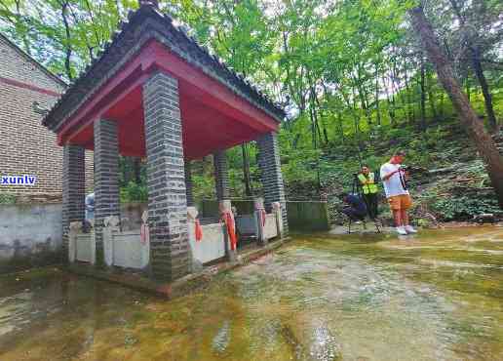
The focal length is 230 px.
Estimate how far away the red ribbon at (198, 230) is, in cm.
345.3
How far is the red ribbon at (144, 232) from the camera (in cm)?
342.8
